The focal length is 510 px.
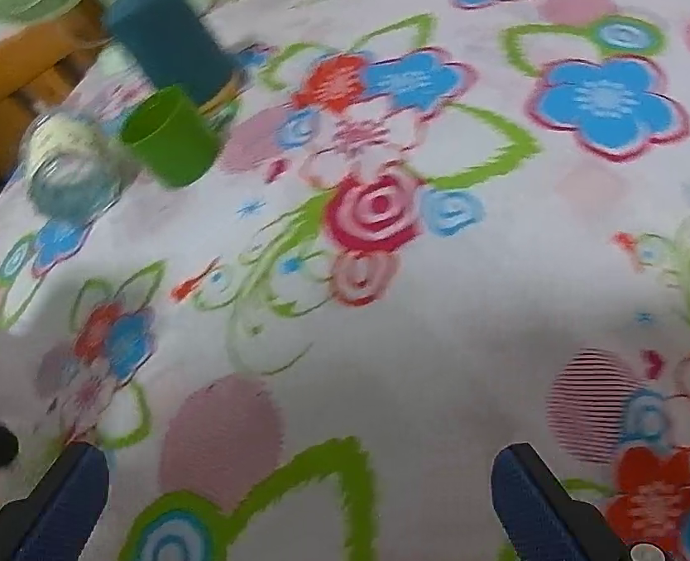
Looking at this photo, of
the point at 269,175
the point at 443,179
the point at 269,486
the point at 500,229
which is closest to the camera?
the point at 269,486

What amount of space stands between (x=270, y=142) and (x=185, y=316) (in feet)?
0.394

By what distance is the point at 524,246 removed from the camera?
0.186 meters

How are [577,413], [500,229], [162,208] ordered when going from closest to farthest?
[577,413], [500,229], [162,208]

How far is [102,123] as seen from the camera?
17.63 inches

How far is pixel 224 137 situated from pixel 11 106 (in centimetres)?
77.2

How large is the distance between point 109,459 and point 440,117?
23.1cm

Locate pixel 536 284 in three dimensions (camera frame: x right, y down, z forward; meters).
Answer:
(0.069, 0.001, 0.176)

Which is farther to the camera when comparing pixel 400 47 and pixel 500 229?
pixel 400 47

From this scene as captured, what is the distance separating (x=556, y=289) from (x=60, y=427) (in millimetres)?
240

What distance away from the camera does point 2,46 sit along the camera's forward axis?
660mm

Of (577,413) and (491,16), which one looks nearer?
(577,413)

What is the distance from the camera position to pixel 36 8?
1.394 ft

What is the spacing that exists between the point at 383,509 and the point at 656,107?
21.3 cm

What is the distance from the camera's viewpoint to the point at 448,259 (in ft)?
0.645

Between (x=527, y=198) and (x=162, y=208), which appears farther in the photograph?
(x=162, y=208)

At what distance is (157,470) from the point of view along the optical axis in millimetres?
190

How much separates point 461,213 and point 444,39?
5.99 inches

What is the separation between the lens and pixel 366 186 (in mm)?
238

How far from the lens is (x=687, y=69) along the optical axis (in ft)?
0.676

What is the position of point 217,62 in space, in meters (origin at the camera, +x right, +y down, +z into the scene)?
(-0.089, -0.159, 0.337)

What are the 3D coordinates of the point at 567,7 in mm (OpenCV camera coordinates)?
(146, -175, 271)

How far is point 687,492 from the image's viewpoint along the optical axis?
0.115 meters
